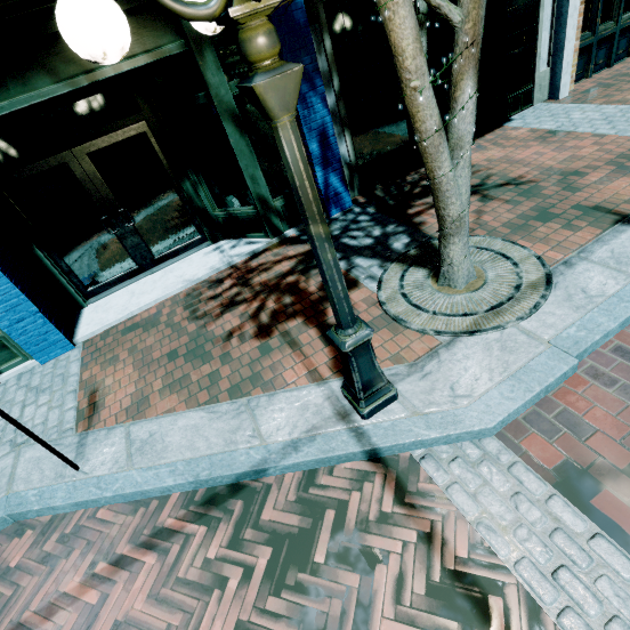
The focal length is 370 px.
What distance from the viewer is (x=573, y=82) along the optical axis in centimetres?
776

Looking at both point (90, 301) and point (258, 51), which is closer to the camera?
point (258, 51)

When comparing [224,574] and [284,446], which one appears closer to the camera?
[224,574]

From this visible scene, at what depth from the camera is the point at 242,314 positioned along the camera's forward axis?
16.3 ft

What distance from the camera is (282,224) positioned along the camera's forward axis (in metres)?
6.24

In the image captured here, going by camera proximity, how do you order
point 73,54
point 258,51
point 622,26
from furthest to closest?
1. point 622,26
2. point 73,54
3. point 258,51

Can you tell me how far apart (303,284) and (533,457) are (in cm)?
331

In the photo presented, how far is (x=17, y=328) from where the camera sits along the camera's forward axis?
506 centimetres

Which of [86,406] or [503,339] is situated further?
[86,406]

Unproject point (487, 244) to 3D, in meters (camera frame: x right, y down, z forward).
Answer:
(2.17, -0.88, 4.51)

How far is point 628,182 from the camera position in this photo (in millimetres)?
4707

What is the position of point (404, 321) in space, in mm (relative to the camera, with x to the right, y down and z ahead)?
(972, 62, 3932)

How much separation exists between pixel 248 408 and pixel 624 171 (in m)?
5.87

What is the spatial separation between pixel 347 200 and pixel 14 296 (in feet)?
16.7

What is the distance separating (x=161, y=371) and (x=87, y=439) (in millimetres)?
1010

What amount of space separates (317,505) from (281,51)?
5437 mm

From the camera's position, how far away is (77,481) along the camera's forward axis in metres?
3.60

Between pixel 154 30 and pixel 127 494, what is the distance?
517 cm

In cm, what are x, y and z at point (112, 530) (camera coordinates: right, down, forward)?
(-176, 187, 328)

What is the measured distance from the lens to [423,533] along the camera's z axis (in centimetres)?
256

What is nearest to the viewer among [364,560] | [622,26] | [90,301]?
[364,560]

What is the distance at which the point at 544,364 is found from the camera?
10.1ft

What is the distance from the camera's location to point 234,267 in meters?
6.05
